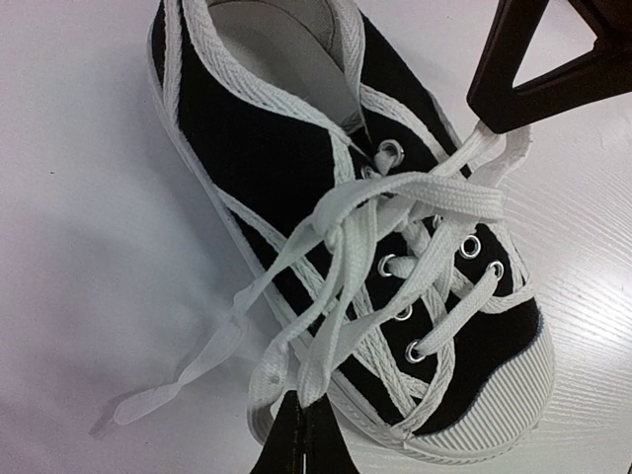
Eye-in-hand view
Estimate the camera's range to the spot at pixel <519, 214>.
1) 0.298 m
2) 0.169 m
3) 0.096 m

2

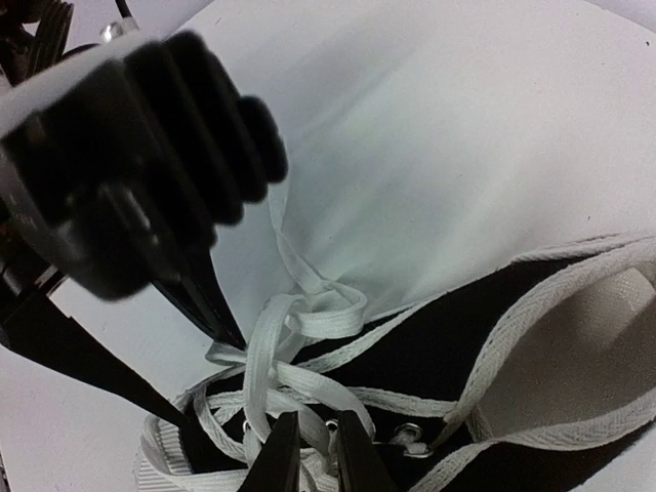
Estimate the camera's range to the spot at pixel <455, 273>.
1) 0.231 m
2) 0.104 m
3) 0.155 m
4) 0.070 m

3

